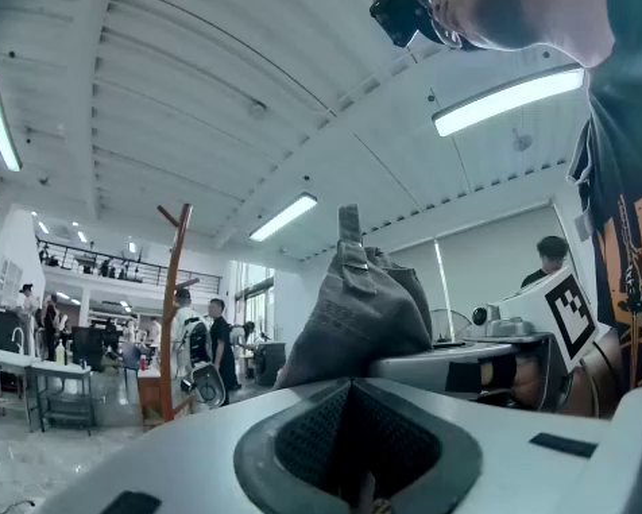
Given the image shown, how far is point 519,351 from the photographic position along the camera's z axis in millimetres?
91

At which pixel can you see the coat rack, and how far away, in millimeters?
[170,297], 583 millimeters

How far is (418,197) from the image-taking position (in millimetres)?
2462

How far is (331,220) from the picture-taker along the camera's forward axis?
3047mm

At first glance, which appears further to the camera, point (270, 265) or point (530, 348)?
point (270, 265)

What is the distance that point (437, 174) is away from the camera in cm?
204.2

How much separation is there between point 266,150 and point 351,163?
838 millimetres

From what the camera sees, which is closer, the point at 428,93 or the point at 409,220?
the point at 428,93

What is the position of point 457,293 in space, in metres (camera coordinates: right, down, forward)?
(1.919, 0.491, 2.441)

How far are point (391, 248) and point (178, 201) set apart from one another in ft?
10.225

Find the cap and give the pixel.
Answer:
(360, 312)

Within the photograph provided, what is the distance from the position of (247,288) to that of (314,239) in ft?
10.500

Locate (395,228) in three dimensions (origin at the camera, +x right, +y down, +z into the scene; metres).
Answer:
(1.174, -0.466, 3.077)

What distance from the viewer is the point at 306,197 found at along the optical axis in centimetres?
197.3

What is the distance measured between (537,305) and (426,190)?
8.744 feet

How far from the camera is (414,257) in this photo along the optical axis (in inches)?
116.87

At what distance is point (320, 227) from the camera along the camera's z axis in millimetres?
3233

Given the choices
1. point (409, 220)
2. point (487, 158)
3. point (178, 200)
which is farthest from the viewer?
point (409, 220)

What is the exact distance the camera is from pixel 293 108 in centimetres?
145.1
